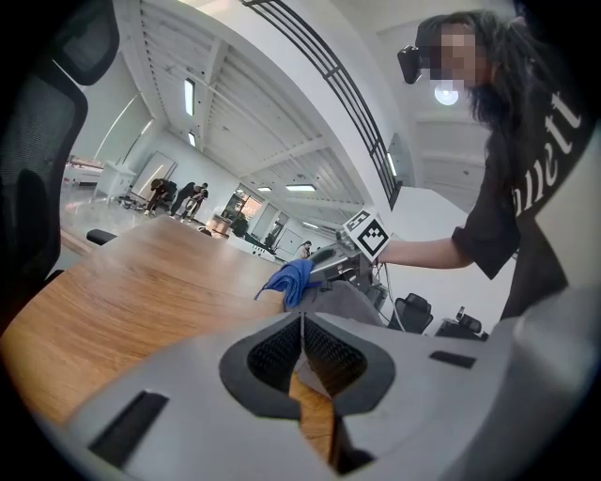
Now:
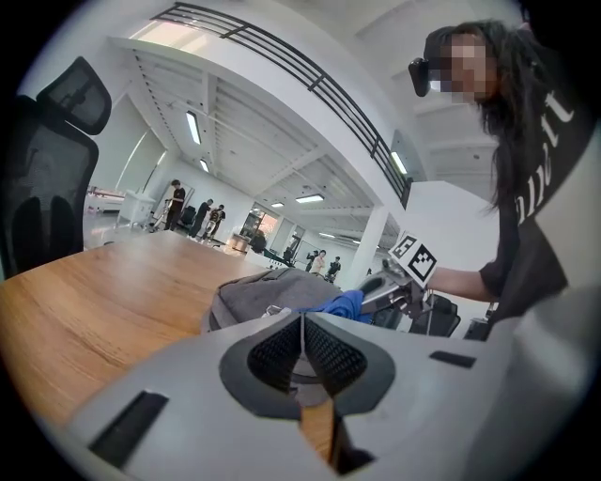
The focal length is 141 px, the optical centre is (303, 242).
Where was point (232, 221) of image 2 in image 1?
[214, 201]
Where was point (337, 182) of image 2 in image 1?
[332, 175]
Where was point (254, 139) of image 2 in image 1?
[252, 118]
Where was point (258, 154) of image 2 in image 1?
[254, 134]
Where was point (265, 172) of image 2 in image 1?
[257, 153]
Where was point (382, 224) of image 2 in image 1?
hidden
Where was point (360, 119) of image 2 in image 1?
[365, 117]
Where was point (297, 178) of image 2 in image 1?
[291, 165]
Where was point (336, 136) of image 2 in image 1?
[342, 131]
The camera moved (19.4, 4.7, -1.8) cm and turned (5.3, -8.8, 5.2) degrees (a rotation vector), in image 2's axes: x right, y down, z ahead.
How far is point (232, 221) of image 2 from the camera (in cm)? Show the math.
In image 1: (214, 201)
Lens distortion: too large to triangulate
Depth: about 517.0 cm
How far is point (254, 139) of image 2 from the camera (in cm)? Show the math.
In image 1: (252, 118)
Lens distortion: too large to triangulate
Depth: about 242.3 cm
